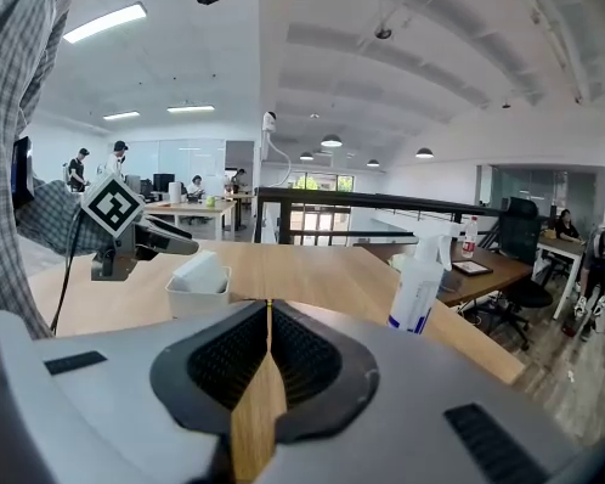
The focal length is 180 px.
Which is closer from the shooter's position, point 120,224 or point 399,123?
point 120,224

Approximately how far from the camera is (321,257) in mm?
769

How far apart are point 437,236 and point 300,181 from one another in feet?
18.181

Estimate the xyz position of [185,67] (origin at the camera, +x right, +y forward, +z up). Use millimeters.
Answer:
(-2432, 2392, 3762)

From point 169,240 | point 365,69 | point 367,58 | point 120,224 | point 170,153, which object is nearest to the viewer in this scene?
point 120,224

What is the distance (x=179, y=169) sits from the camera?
4229 mm

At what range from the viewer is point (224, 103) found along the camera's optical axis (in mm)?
3871

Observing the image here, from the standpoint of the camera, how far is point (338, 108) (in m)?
4.474

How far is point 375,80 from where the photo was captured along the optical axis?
3173 mm

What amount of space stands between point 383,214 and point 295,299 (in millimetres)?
6376

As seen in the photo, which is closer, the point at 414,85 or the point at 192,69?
the point at 192,69

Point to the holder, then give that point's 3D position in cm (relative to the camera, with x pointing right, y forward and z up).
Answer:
(196, 298), at (-20.1, 31.8, -11.6)

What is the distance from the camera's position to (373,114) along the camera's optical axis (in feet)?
15.298

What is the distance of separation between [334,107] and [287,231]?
5155 mm

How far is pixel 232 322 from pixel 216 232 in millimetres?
1835

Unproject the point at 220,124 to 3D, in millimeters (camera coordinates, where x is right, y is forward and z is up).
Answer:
(-2221, 4133, 3255)

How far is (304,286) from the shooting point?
53.2 centimetres

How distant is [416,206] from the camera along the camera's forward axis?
117.1 centimetres
